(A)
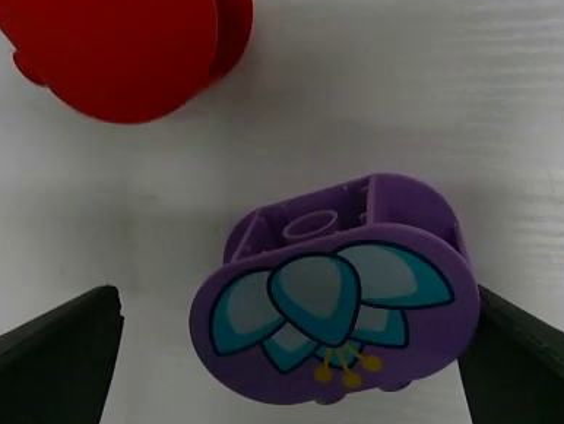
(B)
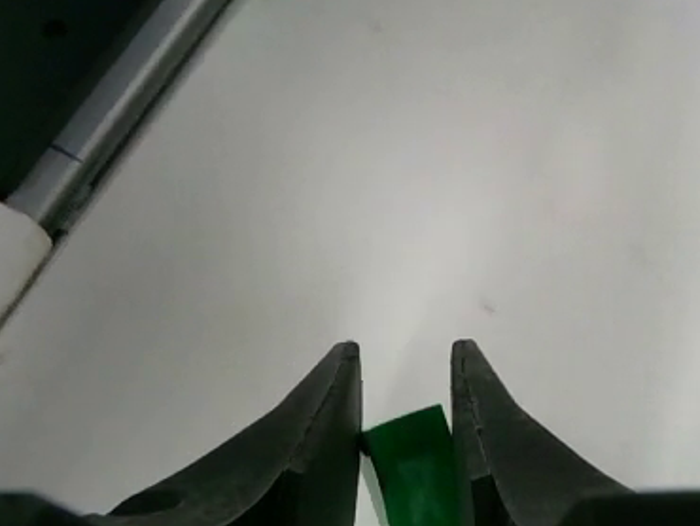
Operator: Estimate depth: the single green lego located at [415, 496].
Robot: 13.7 cm
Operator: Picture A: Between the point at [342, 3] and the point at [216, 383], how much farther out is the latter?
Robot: 4.8 cm
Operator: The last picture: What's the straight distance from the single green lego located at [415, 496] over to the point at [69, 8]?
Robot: 17.4 cm
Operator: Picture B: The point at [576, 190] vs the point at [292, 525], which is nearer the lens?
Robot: The point at [292, 525]
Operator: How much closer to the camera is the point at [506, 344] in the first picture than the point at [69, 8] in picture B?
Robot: 12.1 cm
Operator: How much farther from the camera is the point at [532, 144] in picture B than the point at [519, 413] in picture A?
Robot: 15.8 cm
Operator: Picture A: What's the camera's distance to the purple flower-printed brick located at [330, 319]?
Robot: 12.2 cm
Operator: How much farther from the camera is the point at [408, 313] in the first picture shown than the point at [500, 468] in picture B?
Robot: 3.5 cm
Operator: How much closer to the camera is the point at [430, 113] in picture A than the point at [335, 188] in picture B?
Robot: 10.4 cm
